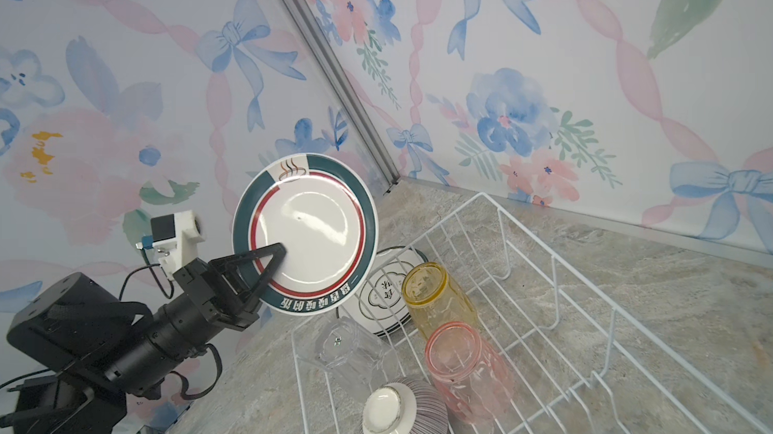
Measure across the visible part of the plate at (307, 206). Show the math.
Actual size ≈ 17.9 cm
Edges: (269, 165), (346, 299)
Size in the image = sqrt((346 - 269)^2 + (299 - 165)^2) = 155 px
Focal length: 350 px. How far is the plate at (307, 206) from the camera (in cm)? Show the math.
Depth = focal length * actual size / size in the image = 350 * 17.9 / 155 = 40.4 cm
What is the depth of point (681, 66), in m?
0.346
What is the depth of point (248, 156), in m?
0.680
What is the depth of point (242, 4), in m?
0.612
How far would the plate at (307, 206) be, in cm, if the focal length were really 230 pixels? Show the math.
Depth = focal length * actual size / size in the image = 230 * 17.9 / 155 = 26.6 cm
